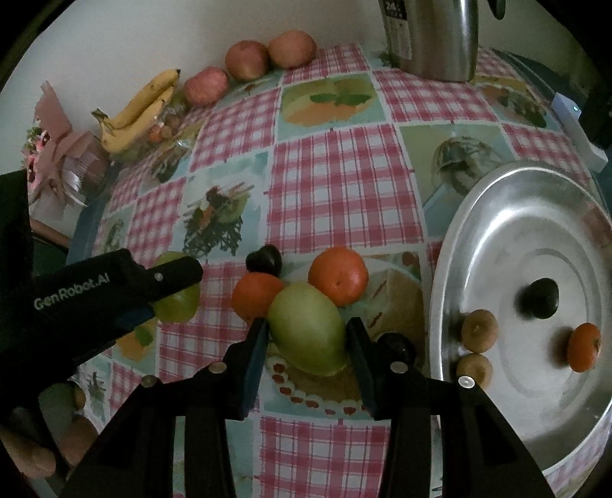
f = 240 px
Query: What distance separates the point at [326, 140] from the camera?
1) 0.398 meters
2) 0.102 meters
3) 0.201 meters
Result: 3)
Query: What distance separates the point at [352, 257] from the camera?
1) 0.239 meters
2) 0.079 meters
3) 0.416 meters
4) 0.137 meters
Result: 4)
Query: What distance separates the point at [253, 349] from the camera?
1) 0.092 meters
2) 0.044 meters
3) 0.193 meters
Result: 1)
